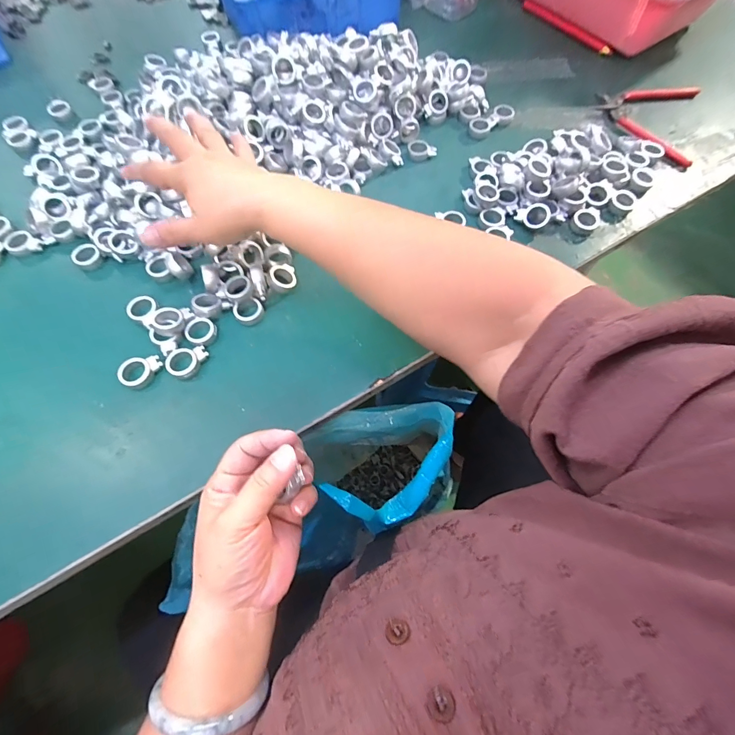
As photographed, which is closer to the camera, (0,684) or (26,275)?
(26,275)

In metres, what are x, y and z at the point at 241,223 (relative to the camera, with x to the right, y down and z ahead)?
(-0.097, -0.110, 0.280)

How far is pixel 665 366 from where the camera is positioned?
15.7 centimetres

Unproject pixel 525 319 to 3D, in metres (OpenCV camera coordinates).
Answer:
(0.091, -0.027, 0.210)

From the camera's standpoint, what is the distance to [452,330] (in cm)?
23.4

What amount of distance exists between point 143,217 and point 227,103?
0.528 ft

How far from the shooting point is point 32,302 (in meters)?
0.349

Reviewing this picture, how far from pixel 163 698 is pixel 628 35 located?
32.39 inches

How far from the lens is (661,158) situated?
16.57 inches

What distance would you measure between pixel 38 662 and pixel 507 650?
113.7 cm

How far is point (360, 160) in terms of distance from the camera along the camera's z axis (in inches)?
16.26

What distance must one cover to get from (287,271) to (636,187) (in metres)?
0.392

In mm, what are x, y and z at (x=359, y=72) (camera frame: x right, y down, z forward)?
(-9, -334, 415)

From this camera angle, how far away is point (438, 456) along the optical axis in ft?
1.239

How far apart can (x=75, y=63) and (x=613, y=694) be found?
2.666 ft

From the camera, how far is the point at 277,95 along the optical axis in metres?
0.393

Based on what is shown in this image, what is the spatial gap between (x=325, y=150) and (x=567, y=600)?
43.2cm

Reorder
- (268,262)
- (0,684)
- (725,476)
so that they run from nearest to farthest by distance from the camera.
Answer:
1. (725,476)
2. (268,262)
3. (0,684)

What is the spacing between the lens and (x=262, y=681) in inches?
9.05

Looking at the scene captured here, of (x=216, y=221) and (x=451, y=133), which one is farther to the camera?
(x=451, y=133)

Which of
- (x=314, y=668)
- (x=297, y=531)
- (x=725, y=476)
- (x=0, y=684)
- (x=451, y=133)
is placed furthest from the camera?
(x=0, y=684)

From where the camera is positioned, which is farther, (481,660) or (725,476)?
(481,660)

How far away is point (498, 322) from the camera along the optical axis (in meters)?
0.217
